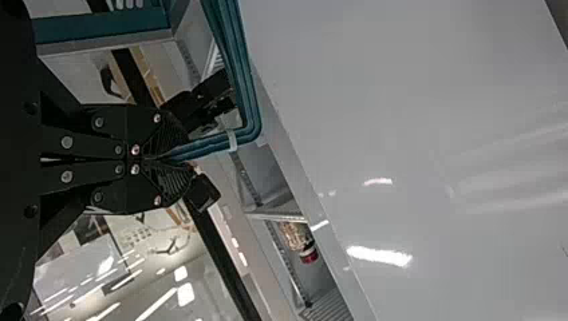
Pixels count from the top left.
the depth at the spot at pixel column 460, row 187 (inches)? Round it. 11 inches
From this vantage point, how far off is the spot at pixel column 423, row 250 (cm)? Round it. 26 centimeters
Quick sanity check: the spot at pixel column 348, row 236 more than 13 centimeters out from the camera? yes
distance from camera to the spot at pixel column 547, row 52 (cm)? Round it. 34 centimeters
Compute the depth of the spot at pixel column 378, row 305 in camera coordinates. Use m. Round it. 0.24 meters
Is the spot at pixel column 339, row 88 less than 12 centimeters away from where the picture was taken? no
